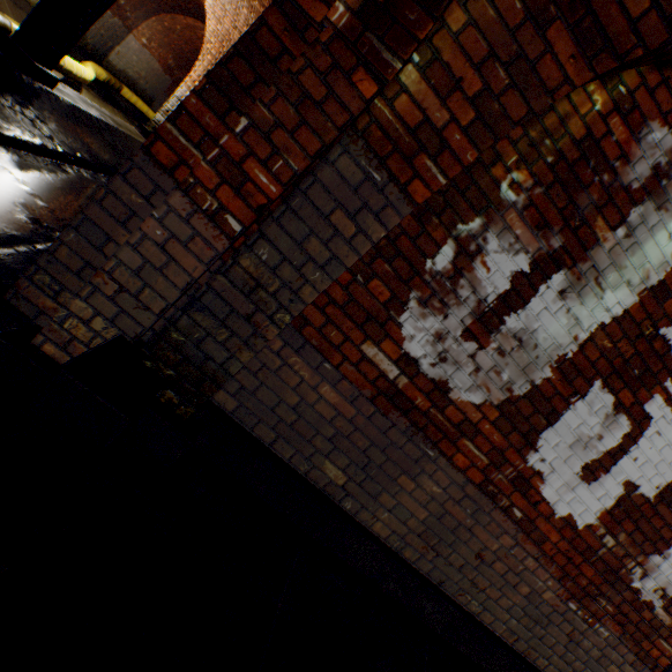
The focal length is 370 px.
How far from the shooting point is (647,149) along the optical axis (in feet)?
6.61

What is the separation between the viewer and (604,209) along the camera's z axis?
82.2 inches

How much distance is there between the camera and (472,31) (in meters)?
1.57

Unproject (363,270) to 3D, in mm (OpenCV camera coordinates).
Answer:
(156, -368, 2080)

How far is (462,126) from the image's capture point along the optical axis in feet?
5.57

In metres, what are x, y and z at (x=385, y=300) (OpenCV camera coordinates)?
(0.29, -0.20, 2.13)

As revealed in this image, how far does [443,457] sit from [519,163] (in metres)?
1.84

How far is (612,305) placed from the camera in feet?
7.39

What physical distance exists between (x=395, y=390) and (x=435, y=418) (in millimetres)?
343

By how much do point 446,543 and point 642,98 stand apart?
3000 millimetres

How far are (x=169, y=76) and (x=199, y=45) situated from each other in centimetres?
244

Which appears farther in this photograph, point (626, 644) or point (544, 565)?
point (626, 644)

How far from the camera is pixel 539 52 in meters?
1.58

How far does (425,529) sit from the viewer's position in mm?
2598

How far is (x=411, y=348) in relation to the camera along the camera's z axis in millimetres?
2226

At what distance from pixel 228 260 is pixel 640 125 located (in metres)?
2.39

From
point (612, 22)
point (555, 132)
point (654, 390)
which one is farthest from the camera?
point (654, 390)

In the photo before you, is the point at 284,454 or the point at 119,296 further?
the point at 284,454

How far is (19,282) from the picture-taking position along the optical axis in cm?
202

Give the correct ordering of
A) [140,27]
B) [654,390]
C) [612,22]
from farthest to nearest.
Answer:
[140,27]
[654,390]
[612,22]

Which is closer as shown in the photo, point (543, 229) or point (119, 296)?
point (119, 296)

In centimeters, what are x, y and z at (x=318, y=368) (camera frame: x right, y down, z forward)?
(-10, 20, 222)

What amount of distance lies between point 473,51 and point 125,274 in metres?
1.93
